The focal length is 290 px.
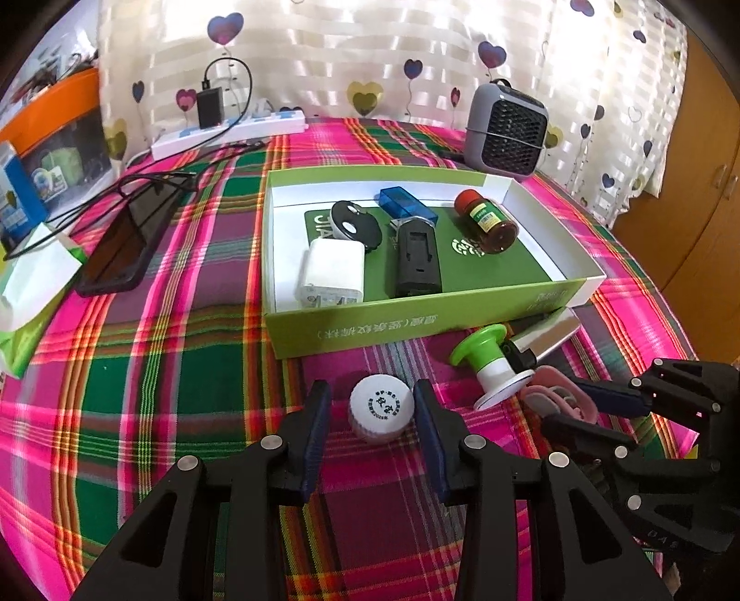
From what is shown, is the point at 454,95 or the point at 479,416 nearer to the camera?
the point at 479,416

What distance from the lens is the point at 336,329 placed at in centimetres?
12.6

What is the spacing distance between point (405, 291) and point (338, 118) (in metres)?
0.470

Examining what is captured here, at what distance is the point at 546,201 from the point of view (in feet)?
1.062

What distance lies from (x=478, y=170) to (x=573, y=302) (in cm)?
23.4

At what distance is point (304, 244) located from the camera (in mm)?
190

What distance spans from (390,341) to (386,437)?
0.177 feet

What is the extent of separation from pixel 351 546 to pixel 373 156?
14.49 inches

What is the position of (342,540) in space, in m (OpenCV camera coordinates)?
(-0.011, 0.091, 0.088)

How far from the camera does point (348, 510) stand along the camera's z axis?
0.316ft

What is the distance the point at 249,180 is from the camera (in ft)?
0.813

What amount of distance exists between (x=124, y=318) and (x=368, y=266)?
0.556ft

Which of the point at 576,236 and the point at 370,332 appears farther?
the point at 576,236

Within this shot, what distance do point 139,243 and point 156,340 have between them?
0.330 ft

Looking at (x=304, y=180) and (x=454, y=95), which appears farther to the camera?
(x=454, y=95)

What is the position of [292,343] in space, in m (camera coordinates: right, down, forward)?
(-0.035, 0.014, 0.127)

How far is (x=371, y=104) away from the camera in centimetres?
43.9

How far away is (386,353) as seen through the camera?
146 millimetres

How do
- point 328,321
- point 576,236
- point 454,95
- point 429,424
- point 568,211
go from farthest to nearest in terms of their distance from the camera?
point 454,95
point 568,211
point 576,236
point 328,321
point 429,424

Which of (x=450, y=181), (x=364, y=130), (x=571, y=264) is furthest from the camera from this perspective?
(x=364, y=130)

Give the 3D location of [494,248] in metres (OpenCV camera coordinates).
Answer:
(0.099, -0.052, 0.207)

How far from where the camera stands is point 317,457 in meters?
0.083

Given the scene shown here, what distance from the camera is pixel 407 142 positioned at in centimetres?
38.1
